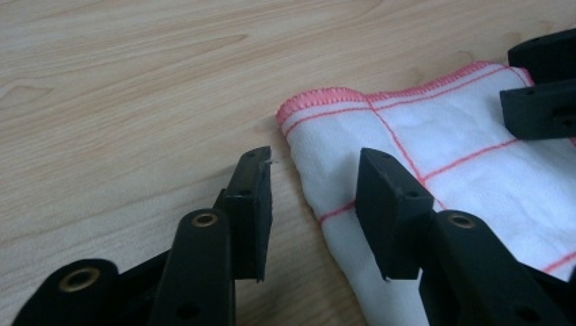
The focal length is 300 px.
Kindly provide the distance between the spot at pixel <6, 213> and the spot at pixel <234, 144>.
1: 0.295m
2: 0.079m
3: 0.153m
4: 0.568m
2
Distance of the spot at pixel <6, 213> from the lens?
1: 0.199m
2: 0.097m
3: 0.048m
2
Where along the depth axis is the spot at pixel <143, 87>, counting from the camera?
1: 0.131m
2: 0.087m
1
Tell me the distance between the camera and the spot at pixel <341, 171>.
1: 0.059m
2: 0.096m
2
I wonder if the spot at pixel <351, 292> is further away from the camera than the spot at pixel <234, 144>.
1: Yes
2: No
2
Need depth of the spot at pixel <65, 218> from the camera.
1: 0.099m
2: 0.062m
1
